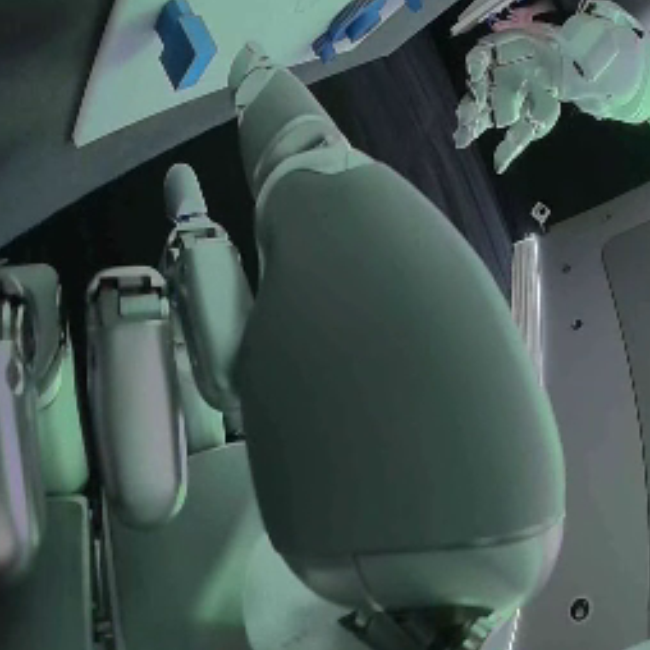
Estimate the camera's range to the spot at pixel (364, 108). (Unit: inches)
about 45.0 inches
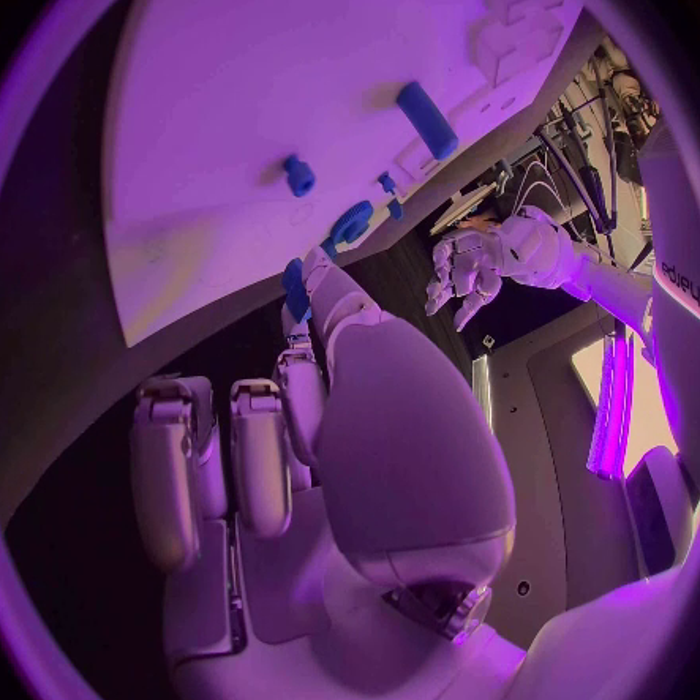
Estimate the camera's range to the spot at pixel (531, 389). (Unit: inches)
about 73.9 inches
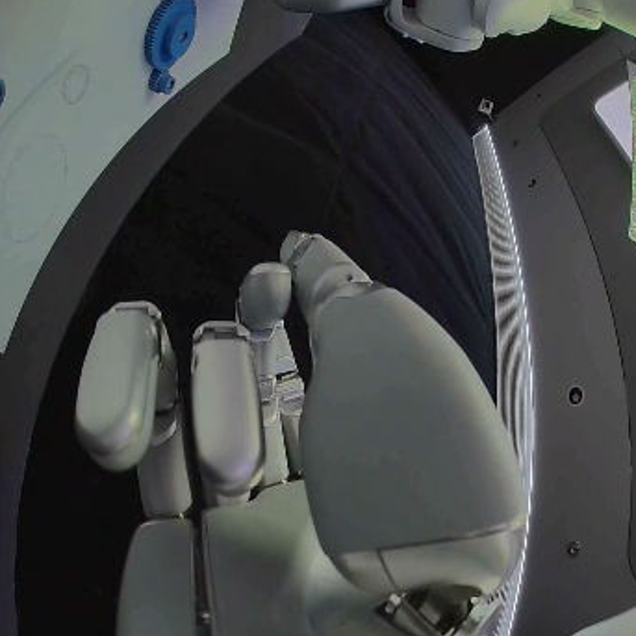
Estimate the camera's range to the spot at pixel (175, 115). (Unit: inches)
about 10.3 inches
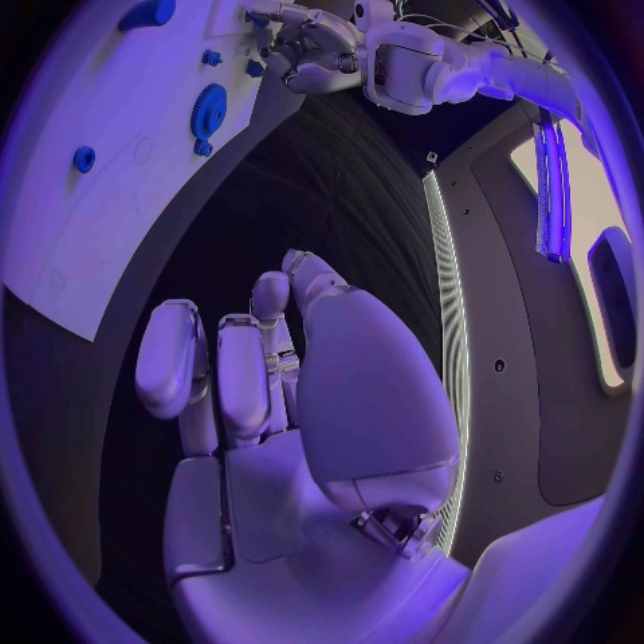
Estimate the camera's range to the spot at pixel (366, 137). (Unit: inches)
about 56.9 inches
